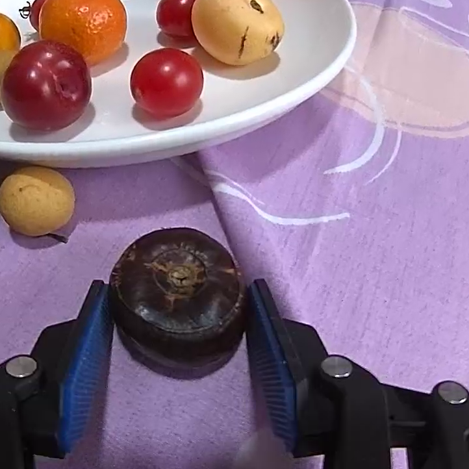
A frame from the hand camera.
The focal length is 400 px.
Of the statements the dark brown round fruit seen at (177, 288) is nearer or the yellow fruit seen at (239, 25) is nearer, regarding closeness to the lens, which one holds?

The dark brown round fruit is nearer

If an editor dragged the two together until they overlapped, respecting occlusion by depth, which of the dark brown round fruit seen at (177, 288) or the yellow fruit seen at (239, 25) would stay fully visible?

The dark brown round fruit

